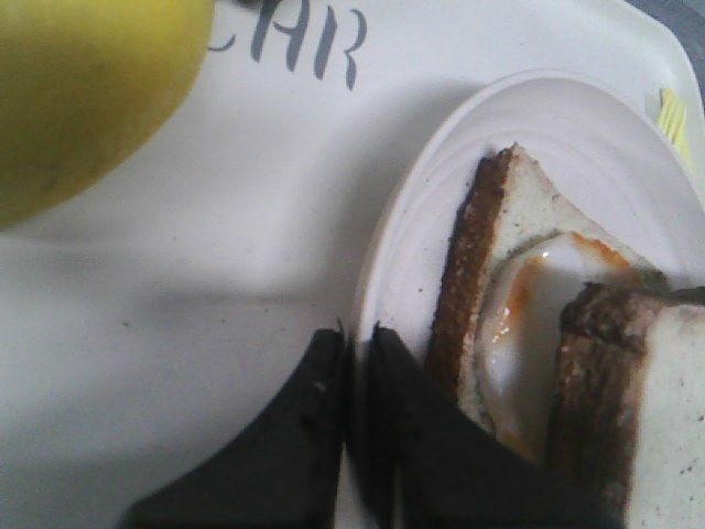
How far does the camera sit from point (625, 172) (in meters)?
0.214

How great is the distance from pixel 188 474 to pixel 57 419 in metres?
0.064

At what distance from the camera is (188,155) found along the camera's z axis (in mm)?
141

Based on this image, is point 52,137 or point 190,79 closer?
point 52,137

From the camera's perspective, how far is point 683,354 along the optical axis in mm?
146

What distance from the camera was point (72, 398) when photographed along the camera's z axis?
0.116 m

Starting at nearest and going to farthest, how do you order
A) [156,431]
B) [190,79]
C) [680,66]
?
[190,79], [156,431], [680,66]

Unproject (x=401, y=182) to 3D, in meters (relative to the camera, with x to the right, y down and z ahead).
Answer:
(0.012, -0.015, 0.138)

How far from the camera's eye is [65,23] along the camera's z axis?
7.5cm

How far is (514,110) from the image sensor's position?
0.592ft

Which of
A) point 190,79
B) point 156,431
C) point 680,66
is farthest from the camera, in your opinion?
point 680,66

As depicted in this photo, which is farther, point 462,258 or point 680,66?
point 680,66

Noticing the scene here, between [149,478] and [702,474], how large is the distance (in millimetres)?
146

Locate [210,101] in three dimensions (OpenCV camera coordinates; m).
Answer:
(-0.039, -0.037, 0.147)

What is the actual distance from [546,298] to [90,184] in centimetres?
12.4

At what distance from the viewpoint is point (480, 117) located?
170mm

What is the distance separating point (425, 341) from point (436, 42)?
0.374 ft

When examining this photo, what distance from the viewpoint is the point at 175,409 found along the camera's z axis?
0.417ft

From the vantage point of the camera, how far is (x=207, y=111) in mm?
146

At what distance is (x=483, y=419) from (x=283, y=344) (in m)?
0.058

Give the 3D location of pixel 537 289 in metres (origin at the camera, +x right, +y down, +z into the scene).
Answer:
(0.054, 0.014, 0.159)

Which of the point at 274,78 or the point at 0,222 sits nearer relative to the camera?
the point at 0,222

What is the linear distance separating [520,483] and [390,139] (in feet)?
0.444
